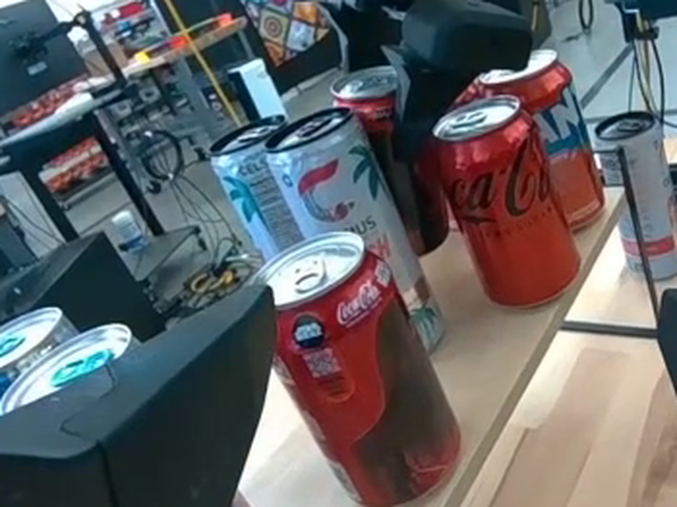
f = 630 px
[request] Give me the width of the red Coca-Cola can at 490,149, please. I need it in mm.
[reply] Looks like 60 millimeters.
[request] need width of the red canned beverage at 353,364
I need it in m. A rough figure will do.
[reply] Approximately 0.06 meters.
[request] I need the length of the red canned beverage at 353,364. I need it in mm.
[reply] Somewhere around 127 millimeters.
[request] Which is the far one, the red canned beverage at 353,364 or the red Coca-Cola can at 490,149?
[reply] The more distant is the red Coca-Cola can.
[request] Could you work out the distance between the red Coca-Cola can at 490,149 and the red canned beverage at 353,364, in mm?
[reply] Approximately 150 millimeters.
